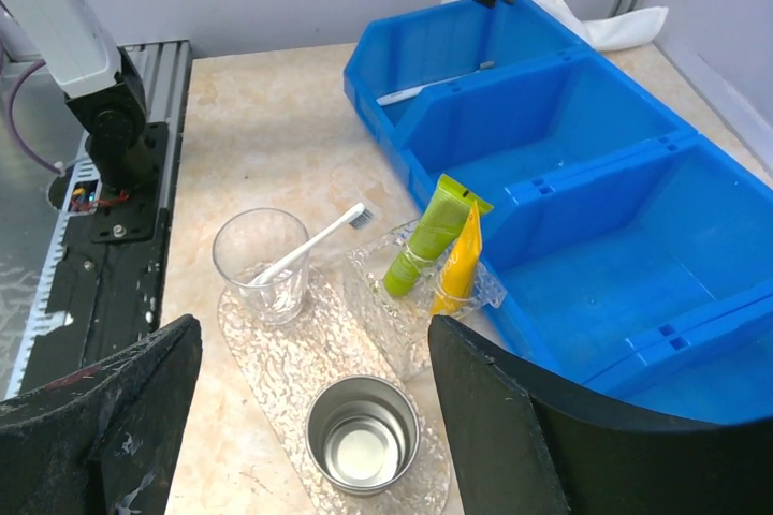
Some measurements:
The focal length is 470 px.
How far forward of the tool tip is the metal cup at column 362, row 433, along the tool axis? Approx. 4.8 cm.
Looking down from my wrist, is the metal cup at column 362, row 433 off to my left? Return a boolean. false
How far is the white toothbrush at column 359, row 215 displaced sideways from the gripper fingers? About 3.6 cm to the right, I think.
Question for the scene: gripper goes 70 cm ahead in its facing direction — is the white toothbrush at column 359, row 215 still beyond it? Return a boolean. false
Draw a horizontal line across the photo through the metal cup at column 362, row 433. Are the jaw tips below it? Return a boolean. False.
